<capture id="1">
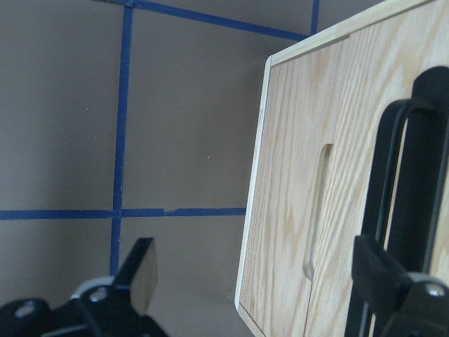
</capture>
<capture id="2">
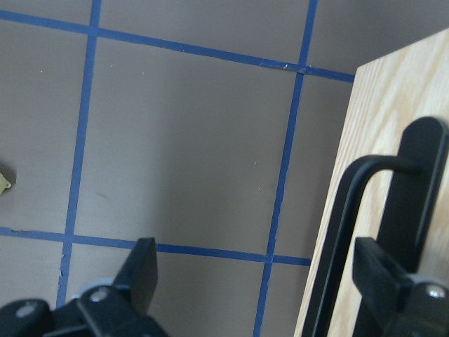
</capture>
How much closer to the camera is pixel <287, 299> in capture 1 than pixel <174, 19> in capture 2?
2.0in.
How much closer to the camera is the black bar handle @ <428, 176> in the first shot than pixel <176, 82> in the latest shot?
8.0in.
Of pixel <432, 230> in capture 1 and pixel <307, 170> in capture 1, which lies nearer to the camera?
Pixel <432, 230> in capture 1.
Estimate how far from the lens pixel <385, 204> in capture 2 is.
Approximately 6.6in.
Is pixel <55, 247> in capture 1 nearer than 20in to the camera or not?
Yes.
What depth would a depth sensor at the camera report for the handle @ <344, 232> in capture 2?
Approximately 5.5in.
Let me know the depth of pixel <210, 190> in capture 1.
Approximately 16.5in.
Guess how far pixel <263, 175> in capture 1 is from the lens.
Approximately 15.8in.
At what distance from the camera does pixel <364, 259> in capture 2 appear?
Approximately 5.1in.
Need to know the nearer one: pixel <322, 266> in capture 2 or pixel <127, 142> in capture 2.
Pixel <322, 266> in capture 2.
